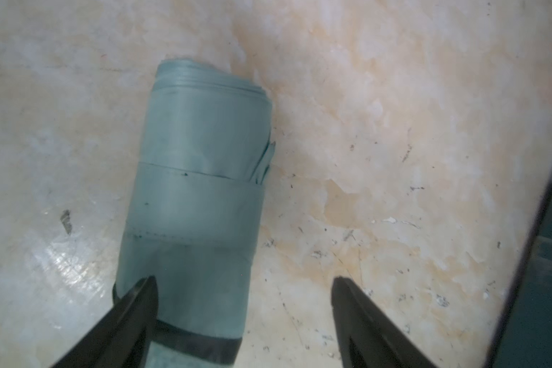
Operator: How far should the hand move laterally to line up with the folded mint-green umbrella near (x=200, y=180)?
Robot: The side offset from the fingertips to the folded mint-green umbrella near (x=200, y=180) works out to 2.3 cm left.
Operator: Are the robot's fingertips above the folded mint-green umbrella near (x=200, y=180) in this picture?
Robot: No.
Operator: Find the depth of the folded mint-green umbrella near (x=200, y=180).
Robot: From the viewpoint of this photo, the folded mint-green umbrella near (x=200, y=180) is 11.3 cm away.
